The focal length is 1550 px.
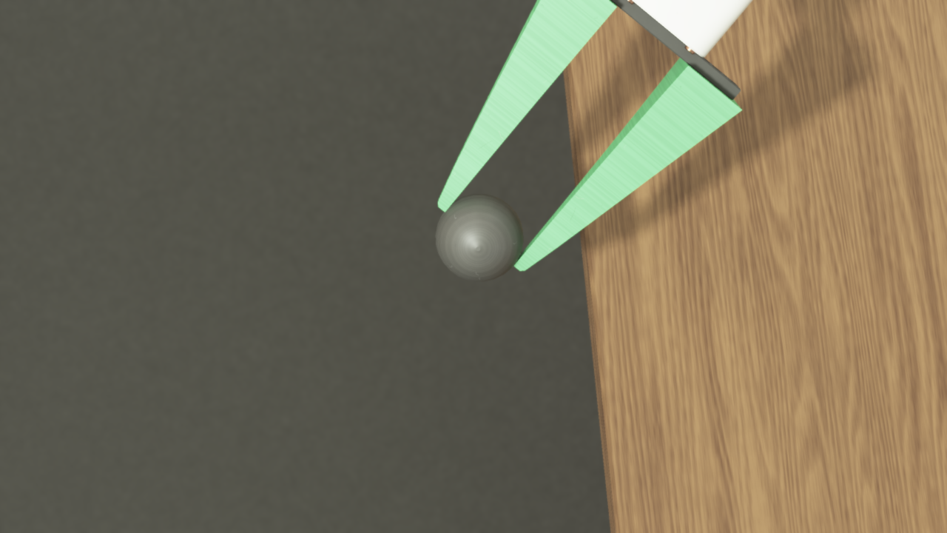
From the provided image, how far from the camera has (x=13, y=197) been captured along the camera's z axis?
4.861ft

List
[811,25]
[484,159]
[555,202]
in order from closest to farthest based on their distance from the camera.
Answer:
[484,159], [811,25], [555,202]

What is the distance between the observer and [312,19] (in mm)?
1523

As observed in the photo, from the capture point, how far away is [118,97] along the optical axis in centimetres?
150.4

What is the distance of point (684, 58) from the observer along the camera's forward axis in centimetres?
66.6

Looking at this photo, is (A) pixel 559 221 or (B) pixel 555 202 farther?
(B) pixel 555 202

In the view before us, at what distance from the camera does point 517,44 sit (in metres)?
0.67

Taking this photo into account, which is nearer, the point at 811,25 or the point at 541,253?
the point at 541,253

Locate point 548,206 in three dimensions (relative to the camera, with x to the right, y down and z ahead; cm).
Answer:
(7.2, -5.8, 148.8)

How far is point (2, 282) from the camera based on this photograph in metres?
1.47

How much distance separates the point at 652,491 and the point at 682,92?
9.65 inches

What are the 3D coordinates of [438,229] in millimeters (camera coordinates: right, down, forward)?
(-16, -17, 692)

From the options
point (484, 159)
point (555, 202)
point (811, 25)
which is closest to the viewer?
point (484, 159)

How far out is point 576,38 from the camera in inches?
26.04

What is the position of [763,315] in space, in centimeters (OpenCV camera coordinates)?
(15.7, 2.7, 83.5)

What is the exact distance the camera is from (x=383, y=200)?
4.877 ft

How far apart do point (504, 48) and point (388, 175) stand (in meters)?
0.17

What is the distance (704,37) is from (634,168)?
6.5 centimetres

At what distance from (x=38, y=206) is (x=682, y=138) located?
0.95 m

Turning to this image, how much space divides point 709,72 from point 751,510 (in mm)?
261

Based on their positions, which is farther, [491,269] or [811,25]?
[811,25]

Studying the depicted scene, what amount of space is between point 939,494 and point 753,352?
0.12 metres

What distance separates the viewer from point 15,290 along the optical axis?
1.46m
